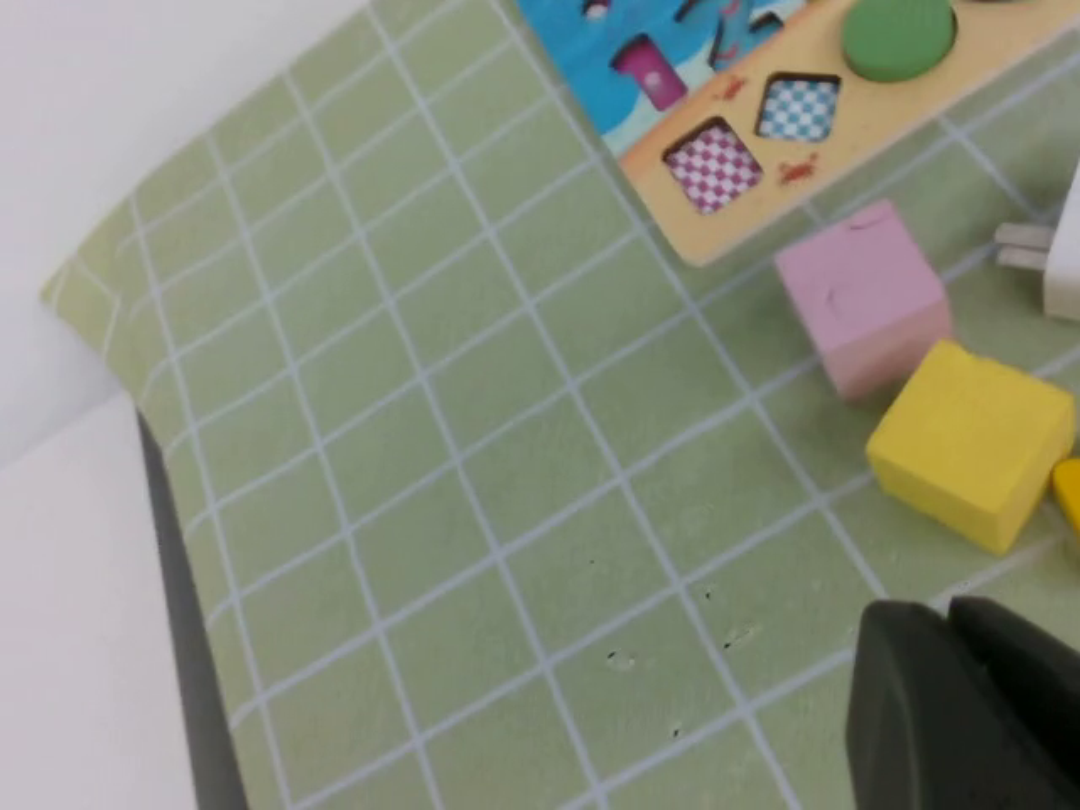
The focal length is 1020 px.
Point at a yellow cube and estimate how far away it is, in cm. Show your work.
Pixel: (974, 442)
Edge pixels: (899, 395), (1046, 483)
Span in the image = sqrt((1046 - 899)**2 + (483 - 395)**2) = 171 px
Actual span ~ 4.4 cm
Distance from the camera = focal length * actual span / span in the image = 1020 * 4.4 / 171 = 26.2 cm
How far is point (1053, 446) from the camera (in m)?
0.259
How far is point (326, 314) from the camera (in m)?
0.426
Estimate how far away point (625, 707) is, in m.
0.306
